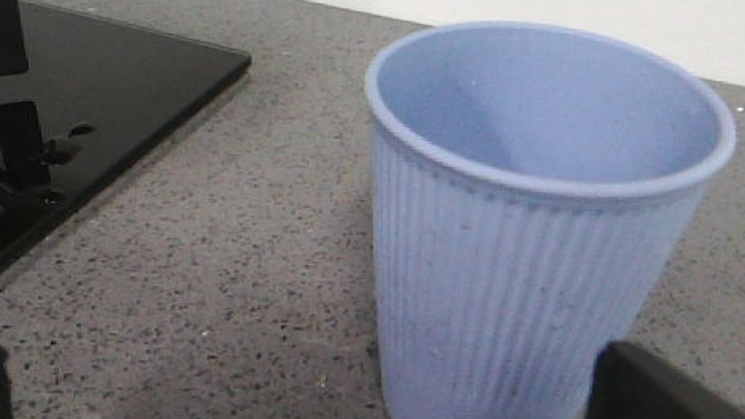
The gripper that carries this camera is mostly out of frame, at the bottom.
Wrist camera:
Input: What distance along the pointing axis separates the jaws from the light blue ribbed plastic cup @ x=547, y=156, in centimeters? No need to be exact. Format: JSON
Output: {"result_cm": 11}
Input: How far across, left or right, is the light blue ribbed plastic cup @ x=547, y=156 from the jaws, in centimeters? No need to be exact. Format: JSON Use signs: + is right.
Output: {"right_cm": 7}
